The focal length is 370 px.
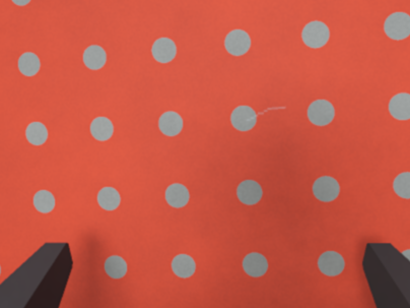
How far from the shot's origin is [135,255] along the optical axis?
0.431 ft

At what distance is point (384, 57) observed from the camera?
10.7 cm

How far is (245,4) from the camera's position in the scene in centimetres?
11.1

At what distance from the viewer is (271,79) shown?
114 mm

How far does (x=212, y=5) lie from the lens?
0.113 meters

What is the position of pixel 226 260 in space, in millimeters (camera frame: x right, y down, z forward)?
(7, 35, 126)

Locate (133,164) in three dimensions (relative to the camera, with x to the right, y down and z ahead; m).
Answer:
(-0.024, 0.003, 0.126)

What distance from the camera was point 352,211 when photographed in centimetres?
11.7

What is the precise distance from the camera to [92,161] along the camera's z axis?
5.05 inches

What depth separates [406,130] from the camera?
11.0cm

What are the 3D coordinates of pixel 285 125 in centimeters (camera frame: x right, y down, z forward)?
(2.6, -0.9, 11.6)

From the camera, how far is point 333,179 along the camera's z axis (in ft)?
0.381
